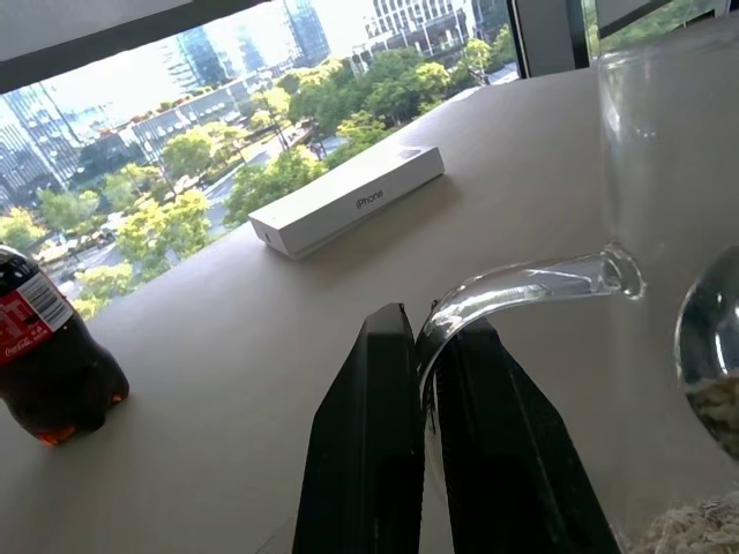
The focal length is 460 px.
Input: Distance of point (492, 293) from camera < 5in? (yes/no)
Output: yes
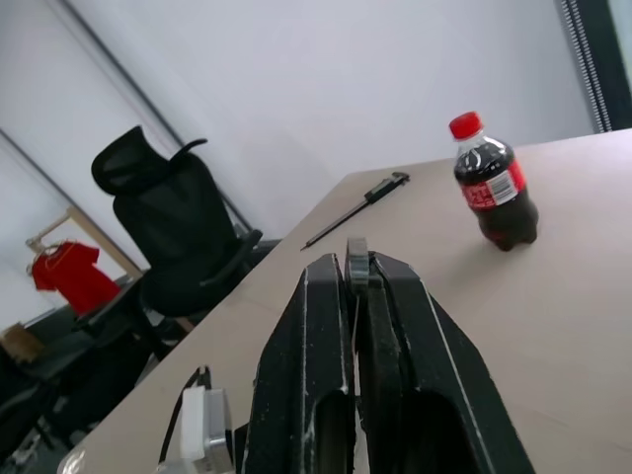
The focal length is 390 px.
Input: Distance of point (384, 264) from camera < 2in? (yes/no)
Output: no
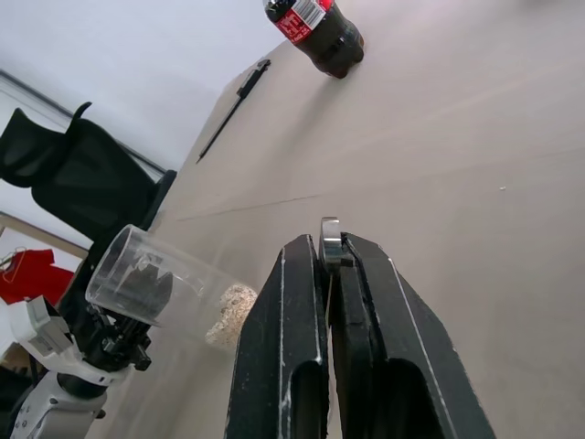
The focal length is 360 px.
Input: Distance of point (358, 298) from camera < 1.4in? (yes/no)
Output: no
